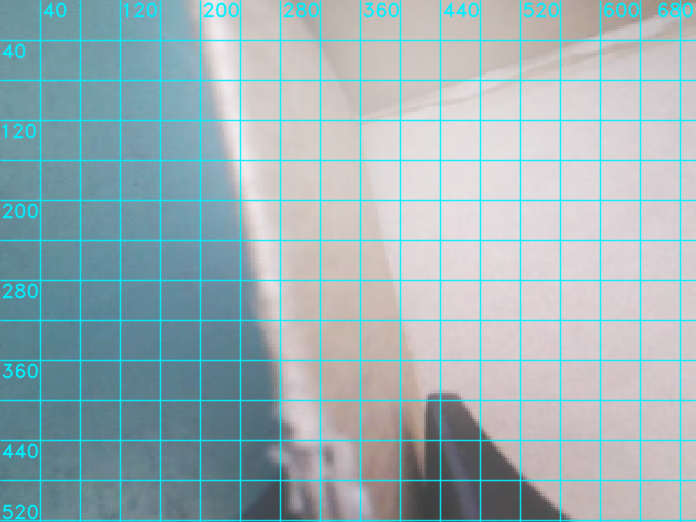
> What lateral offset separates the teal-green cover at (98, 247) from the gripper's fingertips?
3.1 in to the left
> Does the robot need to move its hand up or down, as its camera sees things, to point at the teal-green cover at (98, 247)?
up
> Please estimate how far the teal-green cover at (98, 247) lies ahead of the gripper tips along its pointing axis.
2.8 in
